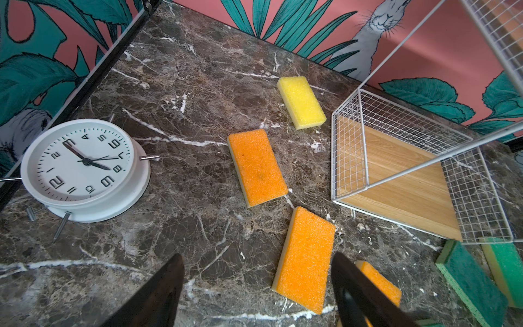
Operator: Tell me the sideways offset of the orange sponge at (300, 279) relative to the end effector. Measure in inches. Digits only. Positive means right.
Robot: 2.4
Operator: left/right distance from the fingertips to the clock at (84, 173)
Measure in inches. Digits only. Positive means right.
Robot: -7.7
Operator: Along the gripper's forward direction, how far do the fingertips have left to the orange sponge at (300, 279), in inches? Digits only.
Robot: 3.6
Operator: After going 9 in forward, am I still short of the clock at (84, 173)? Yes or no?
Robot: No.
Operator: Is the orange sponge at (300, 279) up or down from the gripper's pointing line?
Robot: down
